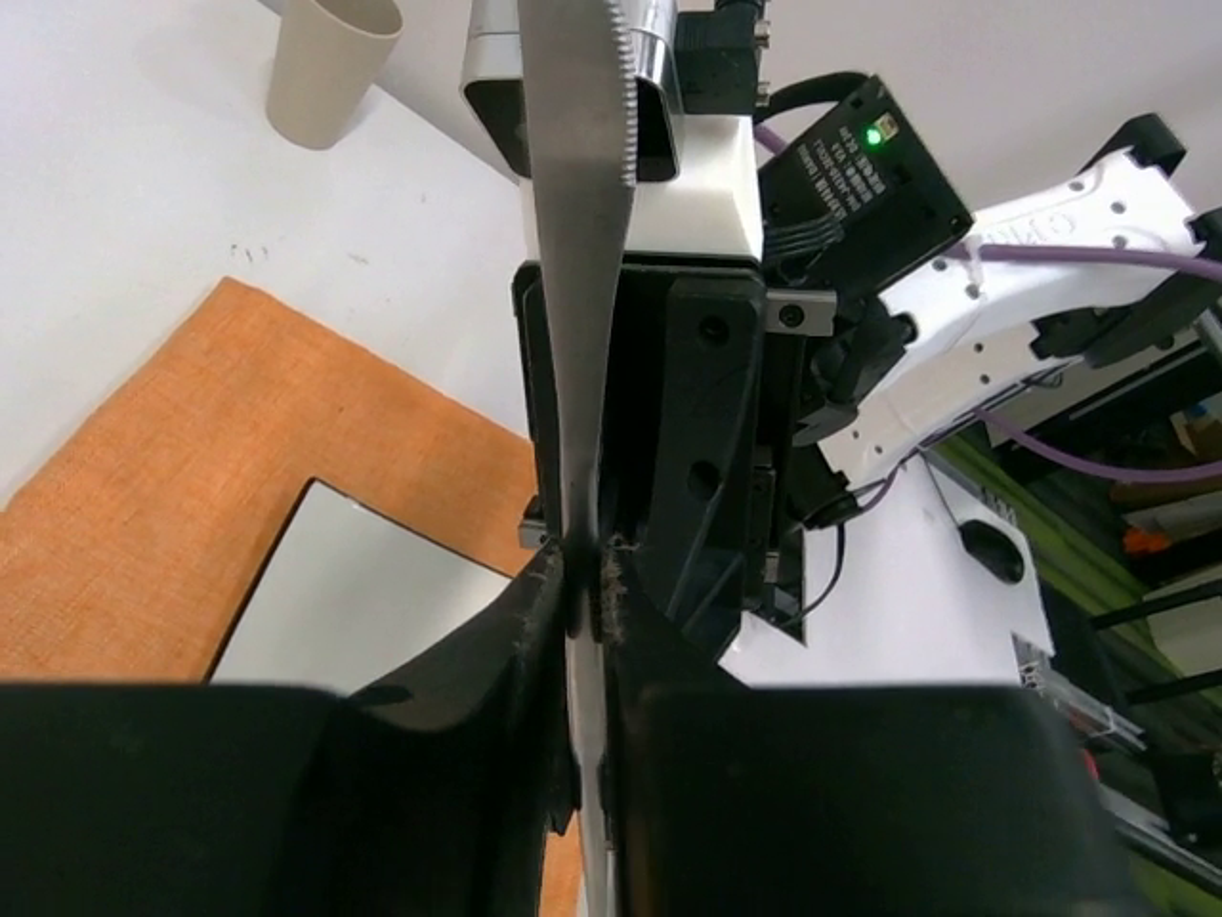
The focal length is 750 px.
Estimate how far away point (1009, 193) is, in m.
0.765
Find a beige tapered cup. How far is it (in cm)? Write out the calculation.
Pixel: (333, 48)
Edges: (276, 61), (373, 78)
Size in the image = √((373 − 276)² + (78 − 61)²) = 98 px
Actual size ≈ 7.4 cm
Distance = focal length × actual size ÷ size in the image = 750 × 7.4 ÷ 98 = 56.6 cm
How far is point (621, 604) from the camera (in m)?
0.107
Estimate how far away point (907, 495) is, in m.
0.970
